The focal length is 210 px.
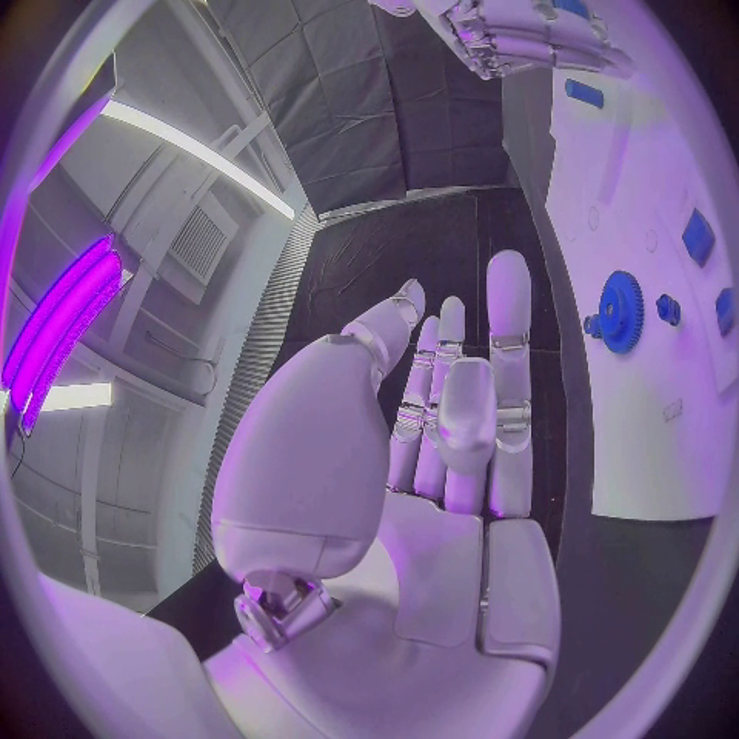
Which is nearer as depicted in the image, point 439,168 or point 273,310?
point 439,168

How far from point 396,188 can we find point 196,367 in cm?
199.9

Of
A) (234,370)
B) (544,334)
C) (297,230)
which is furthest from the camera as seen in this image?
(297,230)

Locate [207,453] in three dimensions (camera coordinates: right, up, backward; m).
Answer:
(-1.140, -0.455, -1.118)

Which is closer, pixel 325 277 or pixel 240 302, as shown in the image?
pixel 325 277

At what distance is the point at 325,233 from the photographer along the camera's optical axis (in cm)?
141.8

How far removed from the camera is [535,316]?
69.9cm

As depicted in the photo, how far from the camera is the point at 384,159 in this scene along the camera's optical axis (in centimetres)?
101.4

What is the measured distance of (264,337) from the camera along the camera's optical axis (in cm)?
126.8

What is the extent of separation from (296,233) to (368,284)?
3.483 ft

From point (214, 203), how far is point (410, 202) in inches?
74.26

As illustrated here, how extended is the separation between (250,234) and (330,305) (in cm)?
167.0

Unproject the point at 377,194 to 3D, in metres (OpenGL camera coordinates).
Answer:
(0.033, 0.953, -1.219)

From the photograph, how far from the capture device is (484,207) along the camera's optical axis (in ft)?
3.193

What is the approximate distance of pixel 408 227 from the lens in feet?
3.634

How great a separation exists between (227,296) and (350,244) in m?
1.280

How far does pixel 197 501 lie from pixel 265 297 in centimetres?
128.7

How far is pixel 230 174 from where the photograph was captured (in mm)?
1045

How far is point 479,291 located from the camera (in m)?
0.812

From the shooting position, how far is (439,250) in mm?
968

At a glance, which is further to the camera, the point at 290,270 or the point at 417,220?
the point at 290,270

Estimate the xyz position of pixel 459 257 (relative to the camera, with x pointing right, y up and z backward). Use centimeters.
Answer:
(42.2, 44.2, -91.0)

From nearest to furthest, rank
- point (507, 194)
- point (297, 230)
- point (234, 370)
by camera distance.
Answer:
1. point (507, 194)
2. point (234, 370)
3. point (297, 230)
